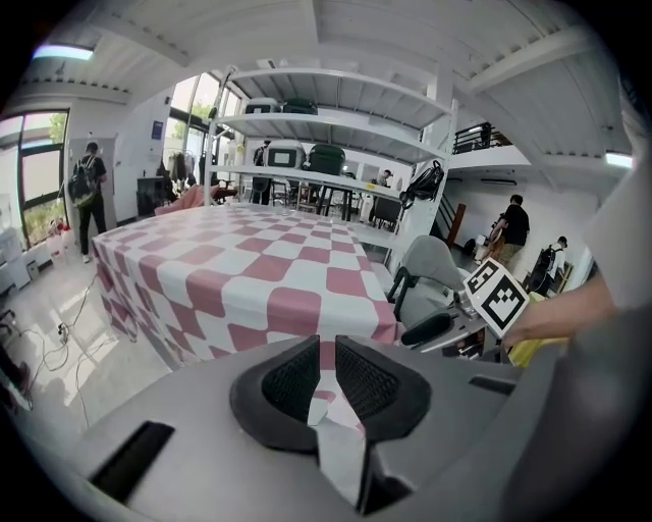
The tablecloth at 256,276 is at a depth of 0.216 meters.
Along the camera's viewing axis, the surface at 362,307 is 0.196 meters out.
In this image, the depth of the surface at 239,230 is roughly 0.397 meters.
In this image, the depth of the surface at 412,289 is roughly 1.849 meters.
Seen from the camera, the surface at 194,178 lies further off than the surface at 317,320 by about 3.085 meters.
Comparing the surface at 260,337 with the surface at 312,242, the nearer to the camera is the surface at 260,337.
